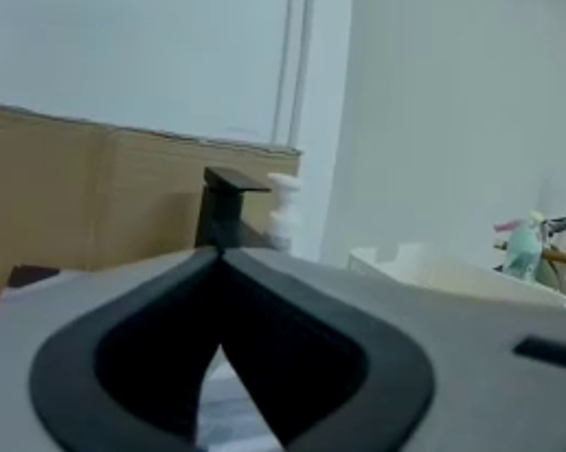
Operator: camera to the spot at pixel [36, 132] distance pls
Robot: 35.0 centimetres
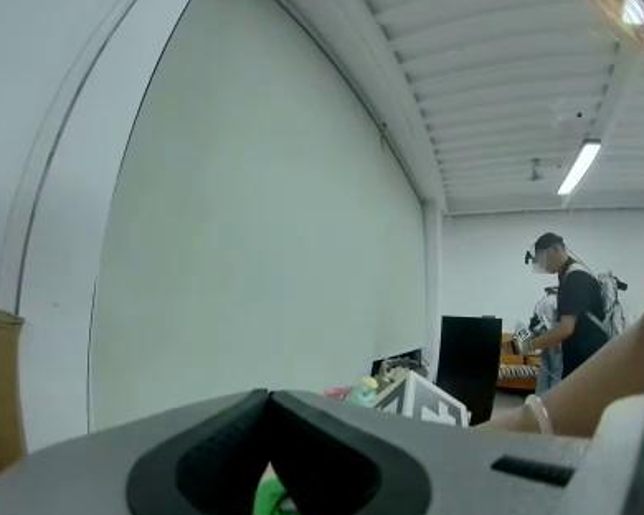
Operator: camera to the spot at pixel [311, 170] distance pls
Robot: 114.5 centimetres
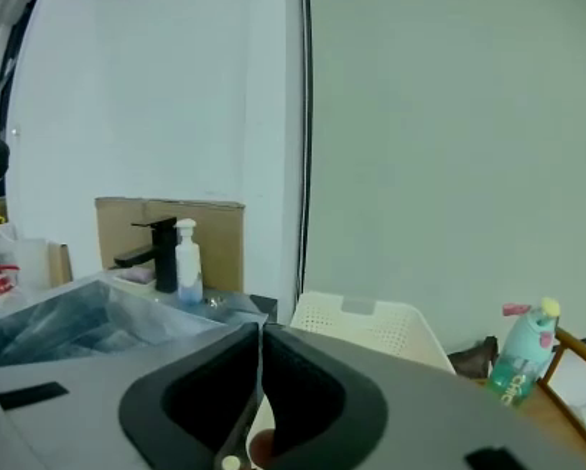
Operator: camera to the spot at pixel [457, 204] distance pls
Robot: 58.7 centimetres
